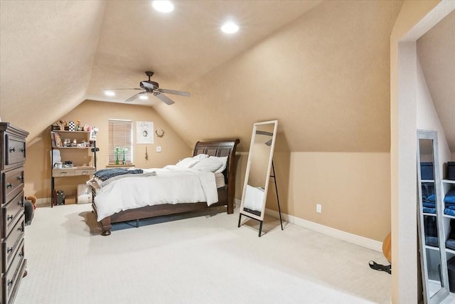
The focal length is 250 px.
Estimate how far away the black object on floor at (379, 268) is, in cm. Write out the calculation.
Endpoints: (368, 265), (391, 268)
Real size ≈ 22.5 cm
Size in pixels = √((391 - 368)² + (268 - 265)²) = 23 px
Distance from the camera = focal length × real size / size in pixels = 250 × 22.5 / 23 = 244.6 cm
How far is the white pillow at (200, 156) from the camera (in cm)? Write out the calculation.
Endpoints: (193, 158), (207, 154)
Real size ≈ 30.4 cm
Size in pixels = √((207 - 193)² + (158 - 154)²) = 15 px
Distance from the camera = focal length × real size / size in pixels = 250 × 30.4 / 15 = 506.7 cm
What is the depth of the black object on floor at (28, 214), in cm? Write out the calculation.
Endpoints: (29, 200), (28, 225)
Real size ≈ 38.4 cm
Size in pixels = √((29 - 28)² + (225 - 200)²) = 25 px
Distance from the camera = focal length × real size / size in pixels = 250 × 38.4 / 25 = 384.0 cm
